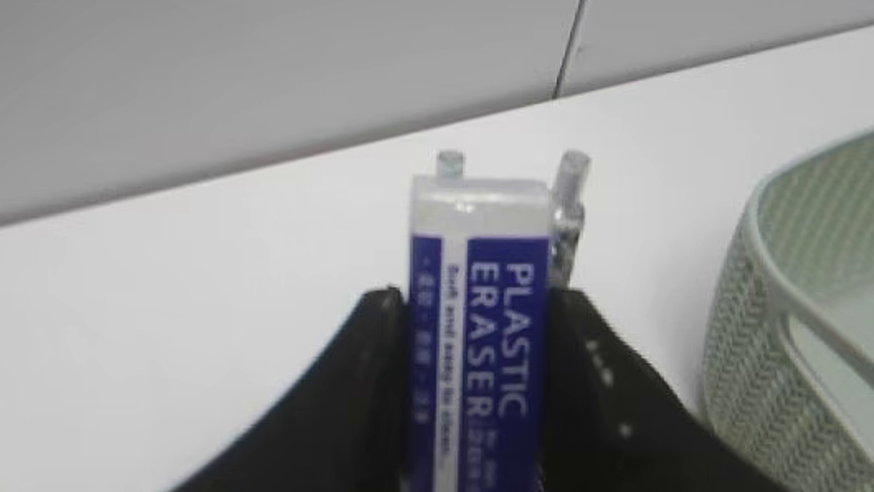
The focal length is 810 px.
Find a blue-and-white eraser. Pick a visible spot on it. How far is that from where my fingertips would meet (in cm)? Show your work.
Where the fingertips would meet: pixel (473, 367), depth ≈ 12.0 cm
Blue-and-white eraser: pixel (478, 230), depth ≈ 10.8 cm
Forward = object depth - fingertip depth = 10.8 - 12.0 = -1.2 cm
Right of the fingertips ≈ 0.0 cm
Down from the fingertips ≈ -2.2 cm
Straight-line distance = √(forward² + right² + down²) = √((-1.2)² + 0.0² + (-2.2)²) = 2.5 cm
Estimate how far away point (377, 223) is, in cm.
32.9
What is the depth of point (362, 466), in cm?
7.8
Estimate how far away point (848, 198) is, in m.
0.273
